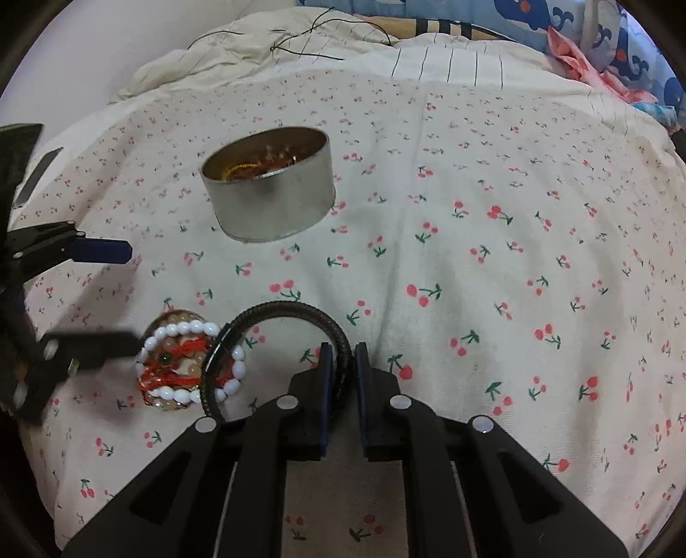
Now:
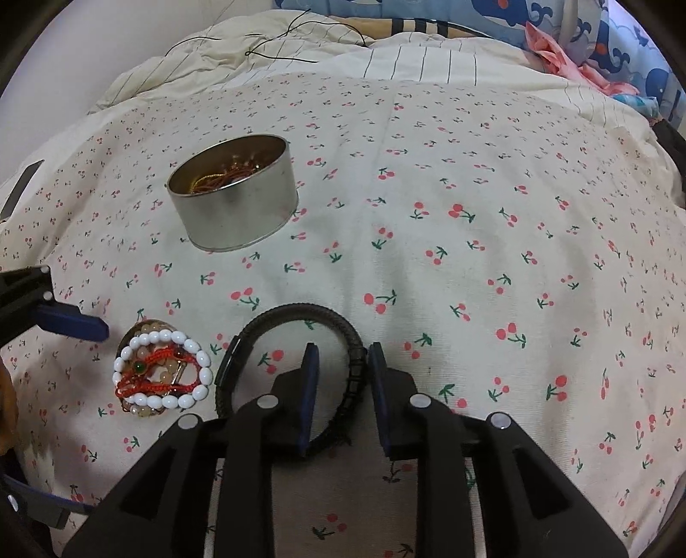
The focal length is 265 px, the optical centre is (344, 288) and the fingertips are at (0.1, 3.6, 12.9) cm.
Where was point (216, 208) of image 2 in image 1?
[252, 197]
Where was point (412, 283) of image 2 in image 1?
[457, 281]
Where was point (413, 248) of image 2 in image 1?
[456, 246]
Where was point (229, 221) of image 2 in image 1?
[266, 211]
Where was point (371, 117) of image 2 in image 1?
[405, 116]
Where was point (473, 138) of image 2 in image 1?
[505, 142]
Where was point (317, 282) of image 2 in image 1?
[362, 276]
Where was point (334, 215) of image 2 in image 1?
[375, 210]
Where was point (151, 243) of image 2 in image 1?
[179, 231]
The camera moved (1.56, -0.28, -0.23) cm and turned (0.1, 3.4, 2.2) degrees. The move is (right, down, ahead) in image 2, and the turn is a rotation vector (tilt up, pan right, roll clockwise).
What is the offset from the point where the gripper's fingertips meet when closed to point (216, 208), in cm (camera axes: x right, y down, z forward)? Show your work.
In image 1: (252, 197)
Lens distortion: too large to triangulate
Estimated depth ≈ 14.7 cm
Right of the camera ≈ -8.0 cm
Down from the camera ≈ -5.0 cm
From the fingertips = (right, down, depth) - fingertips = (-8.0, -5.0, 14.7) - (0.1, 3.6, 12.9) = (-8.1, -8.6, 1.8) cm
Between the fingers? no
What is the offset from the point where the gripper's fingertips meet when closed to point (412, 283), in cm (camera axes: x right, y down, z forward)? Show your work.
In image 1: (457, 281)
Lens distortion: too large to triangulate
Estimated depth ≈ 13.5 cm
Right of the camera = (x - centre x) · depth / focal length = (412 - 344) · 13.5 / 265 = 3.5 cm
Down from the camera = (y - centre y) · depth / focal length = (283 - 288) · 13.5 / 265 = -0.3 cm
From the fingertips = (right, down, depth) - fingertips = (3.5, -0.3, 13.5) - (0.1, 3.6, 12.9) = (3.4, -3.9, 0.6) cm
Between the fingers? no
